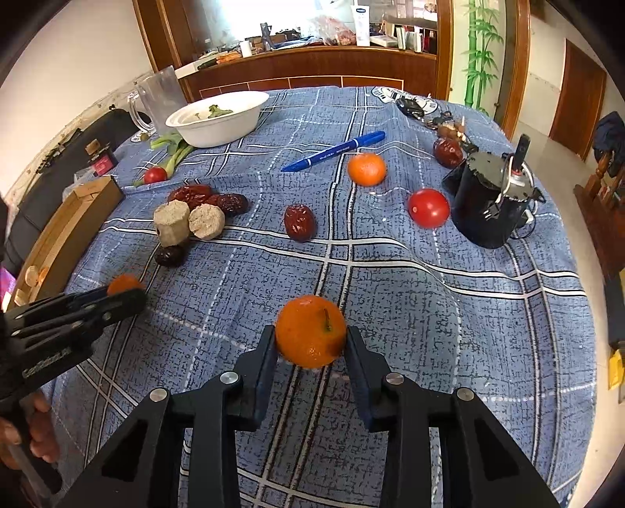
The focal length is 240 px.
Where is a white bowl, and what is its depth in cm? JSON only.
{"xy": [218, 131], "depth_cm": 25.2}
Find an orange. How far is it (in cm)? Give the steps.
Location: (311, 328)
Edges: (309, 368), (312, 295)
Apparent size = sqrt((312 - 309)**2 + (368 - 295)**2) = 73 px
True size ~ 3.4 cm
Distance = focal length * true size / apparent size = 240 * 3.4 / 73 = 11.2 cm
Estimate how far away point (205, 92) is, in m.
0.87
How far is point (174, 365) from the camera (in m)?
0.13
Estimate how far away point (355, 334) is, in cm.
10.8
